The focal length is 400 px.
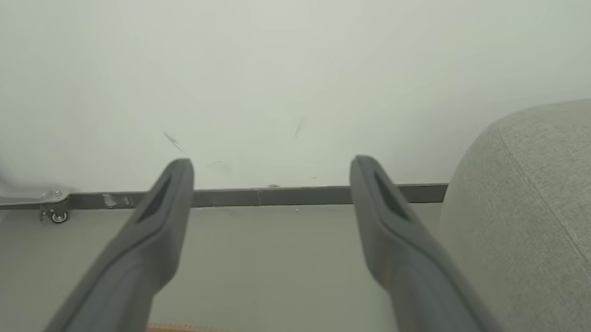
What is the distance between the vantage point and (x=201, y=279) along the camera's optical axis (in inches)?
29.47

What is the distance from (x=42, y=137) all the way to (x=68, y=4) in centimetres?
32.4

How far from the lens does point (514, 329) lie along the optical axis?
13.21 inches

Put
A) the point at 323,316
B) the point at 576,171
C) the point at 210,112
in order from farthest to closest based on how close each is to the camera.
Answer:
1. the point at 210,112
2. the point at 323,316
3. the point at 576,171

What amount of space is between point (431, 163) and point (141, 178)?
62.9cm

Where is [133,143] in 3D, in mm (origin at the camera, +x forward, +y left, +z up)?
(844, 354, 50)

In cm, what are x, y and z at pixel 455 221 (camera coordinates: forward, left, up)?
(49.3, -18.9, -6.7)

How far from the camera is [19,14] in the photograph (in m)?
0.702

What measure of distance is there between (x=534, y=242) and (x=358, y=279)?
41.8 centimetres

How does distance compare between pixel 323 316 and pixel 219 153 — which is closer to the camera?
pixel 323 316

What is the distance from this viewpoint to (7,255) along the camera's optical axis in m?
0.826

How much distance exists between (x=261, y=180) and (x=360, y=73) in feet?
1.008

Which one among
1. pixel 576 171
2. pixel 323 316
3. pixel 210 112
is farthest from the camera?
pixel 210 112

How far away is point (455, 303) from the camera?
0.238 feet

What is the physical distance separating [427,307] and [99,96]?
0.847 metres

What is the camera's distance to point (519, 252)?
0.356 meters

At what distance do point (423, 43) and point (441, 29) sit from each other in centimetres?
3.2

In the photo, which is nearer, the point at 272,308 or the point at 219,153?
the point at 272,308

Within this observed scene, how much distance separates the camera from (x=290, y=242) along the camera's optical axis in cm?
81.5

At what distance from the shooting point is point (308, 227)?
84.9 cm

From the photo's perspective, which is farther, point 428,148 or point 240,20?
point 428,148

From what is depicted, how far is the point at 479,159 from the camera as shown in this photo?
1.514 ft

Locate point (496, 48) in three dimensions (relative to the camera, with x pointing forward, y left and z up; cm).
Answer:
(68.5, -32.3, 18.9)
